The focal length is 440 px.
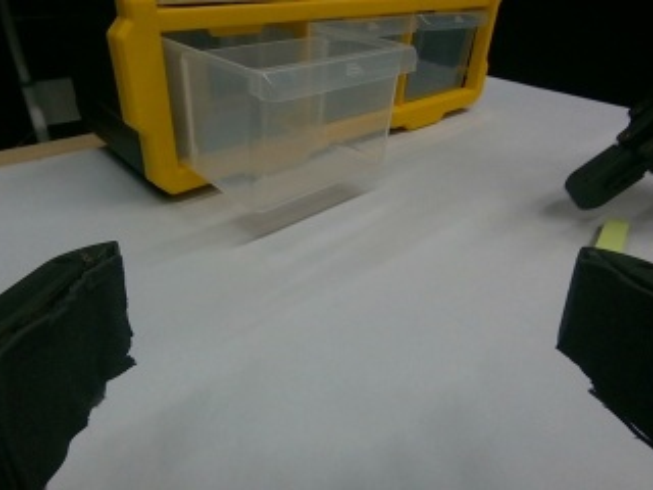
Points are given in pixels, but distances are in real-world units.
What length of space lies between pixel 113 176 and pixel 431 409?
0.937 feet

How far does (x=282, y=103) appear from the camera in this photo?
0.746ft

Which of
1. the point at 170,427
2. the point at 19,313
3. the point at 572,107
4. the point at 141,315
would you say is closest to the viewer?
the point at 19,313

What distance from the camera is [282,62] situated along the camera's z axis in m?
0.302

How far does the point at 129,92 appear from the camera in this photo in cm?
25.2

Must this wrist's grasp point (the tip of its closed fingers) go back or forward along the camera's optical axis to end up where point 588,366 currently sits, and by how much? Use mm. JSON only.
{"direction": "back", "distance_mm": 28}

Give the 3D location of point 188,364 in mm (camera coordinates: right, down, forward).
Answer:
(-60, 52, 189)

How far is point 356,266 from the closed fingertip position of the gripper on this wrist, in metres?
0.143

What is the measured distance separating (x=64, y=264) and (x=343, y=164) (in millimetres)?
222

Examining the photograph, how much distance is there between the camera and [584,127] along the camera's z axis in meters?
0.487

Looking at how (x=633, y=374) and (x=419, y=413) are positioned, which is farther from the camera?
(x=419, y=413)

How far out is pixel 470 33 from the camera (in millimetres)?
472

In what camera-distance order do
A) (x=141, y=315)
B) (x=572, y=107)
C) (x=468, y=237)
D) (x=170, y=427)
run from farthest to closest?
(x=572, y=107) > (x=468, y=237) > (x=141, y=315) > (x=170, y=427)

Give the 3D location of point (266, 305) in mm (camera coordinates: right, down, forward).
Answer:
(-31, 30, 223)

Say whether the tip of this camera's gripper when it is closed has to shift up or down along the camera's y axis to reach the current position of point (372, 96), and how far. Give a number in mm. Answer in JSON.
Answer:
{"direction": "up", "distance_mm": 99}

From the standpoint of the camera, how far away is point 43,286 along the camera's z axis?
0.236 ft

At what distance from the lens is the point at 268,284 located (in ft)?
0.777

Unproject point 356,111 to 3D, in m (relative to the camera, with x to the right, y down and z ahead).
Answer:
(0.018, -0.081, 0.271)

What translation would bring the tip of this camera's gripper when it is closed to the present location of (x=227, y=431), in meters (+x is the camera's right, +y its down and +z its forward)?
(-0.040, 0.062, 0.050)

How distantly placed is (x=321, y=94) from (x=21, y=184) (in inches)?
9.42

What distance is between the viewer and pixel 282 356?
19.6 cm

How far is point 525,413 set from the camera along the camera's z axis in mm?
181

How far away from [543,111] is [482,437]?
1.550 feet

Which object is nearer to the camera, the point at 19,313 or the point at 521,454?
the point at 19,313

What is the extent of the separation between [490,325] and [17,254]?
0.263 metres

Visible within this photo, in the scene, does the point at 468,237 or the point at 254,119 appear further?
the point at 468,237

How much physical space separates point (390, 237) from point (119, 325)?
213 mm
